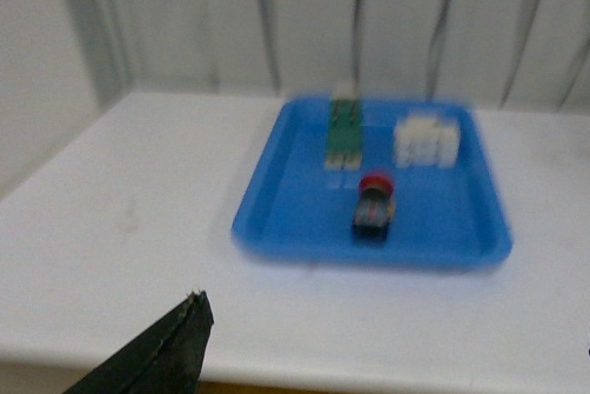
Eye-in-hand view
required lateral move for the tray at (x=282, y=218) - left
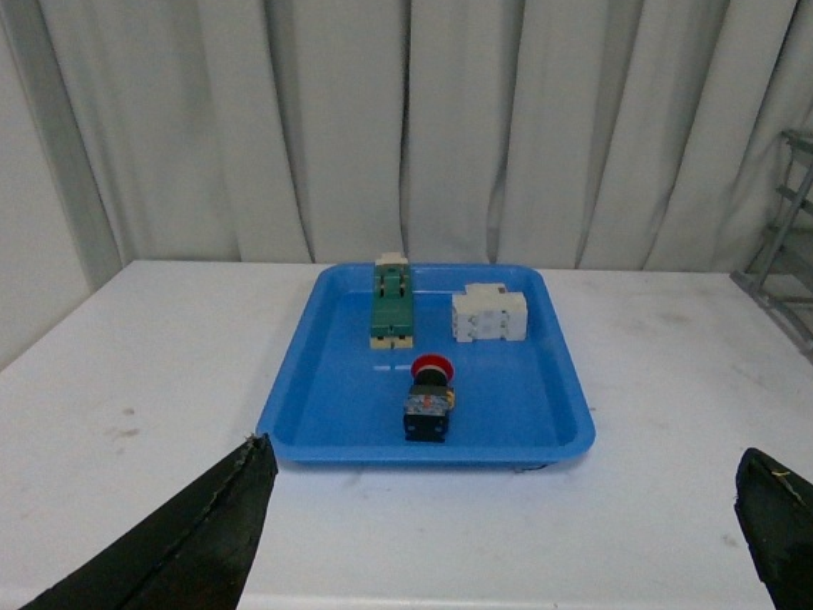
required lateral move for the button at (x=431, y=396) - left
